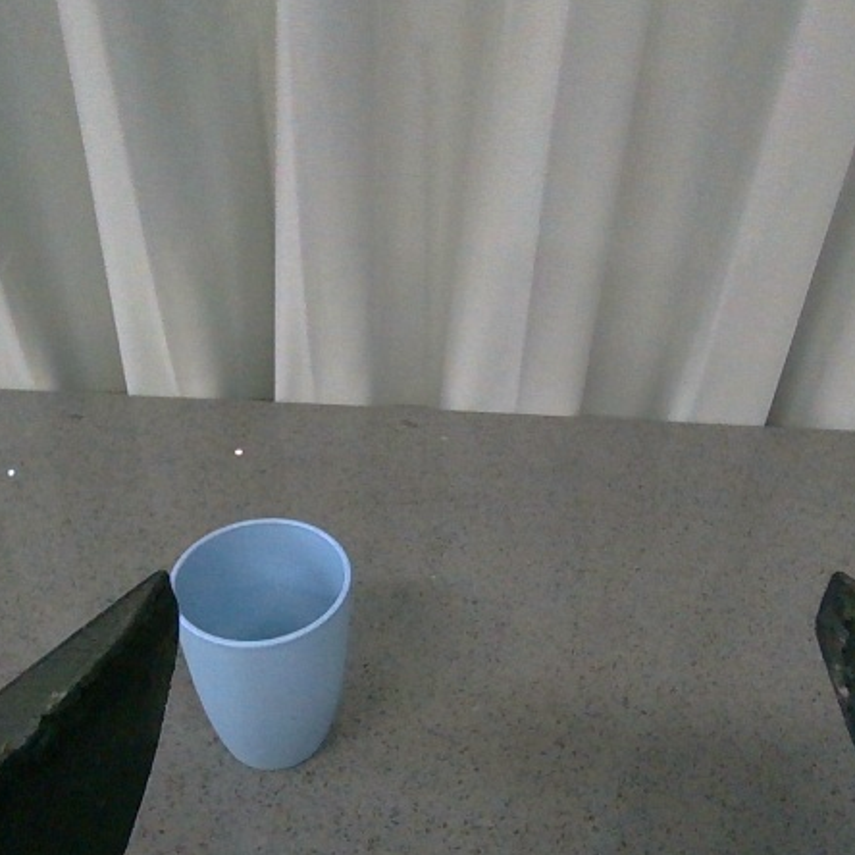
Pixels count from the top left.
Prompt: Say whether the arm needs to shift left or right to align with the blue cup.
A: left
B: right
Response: A

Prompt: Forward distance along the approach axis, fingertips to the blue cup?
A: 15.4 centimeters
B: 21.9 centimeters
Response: B

